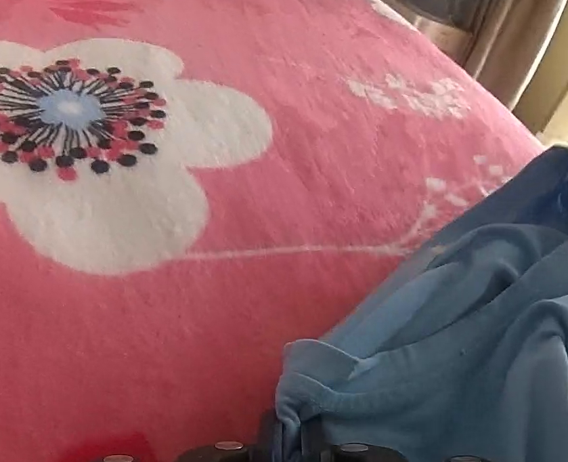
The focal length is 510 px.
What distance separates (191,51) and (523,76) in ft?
4.794

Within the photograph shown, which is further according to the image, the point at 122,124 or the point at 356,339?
the point at 122,124

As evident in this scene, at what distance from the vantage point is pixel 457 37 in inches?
60.82

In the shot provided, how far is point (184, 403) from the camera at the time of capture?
0.549 feet

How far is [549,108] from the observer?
5.602 ft

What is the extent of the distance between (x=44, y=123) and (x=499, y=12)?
156.6 cm

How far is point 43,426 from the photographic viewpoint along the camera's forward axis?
0.143 meters

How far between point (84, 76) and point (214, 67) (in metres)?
0.102

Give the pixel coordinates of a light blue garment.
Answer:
(514, 333)

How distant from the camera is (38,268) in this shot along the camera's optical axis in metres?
0.191

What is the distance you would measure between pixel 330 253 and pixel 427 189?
0.361 feet

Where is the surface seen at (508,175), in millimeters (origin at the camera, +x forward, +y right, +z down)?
(388, 184, -51)

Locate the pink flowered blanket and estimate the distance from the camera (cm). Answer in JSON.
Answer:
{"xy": [169, 292], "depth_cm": 20.3}

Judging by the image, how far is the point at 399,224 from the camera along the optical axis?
286 millimetres

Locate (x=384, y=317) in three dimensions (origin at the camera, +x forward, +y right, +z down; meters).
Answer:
(0.160, 0.033, 0.027)

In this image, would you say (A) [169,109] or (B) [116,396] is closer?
(B) [116,396]

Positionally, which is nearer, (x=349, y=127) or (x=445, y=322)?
(x=445, y=322)

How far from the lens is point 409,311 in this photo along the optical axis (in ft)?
0.527

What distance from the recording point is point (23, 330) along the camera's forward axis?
167mm
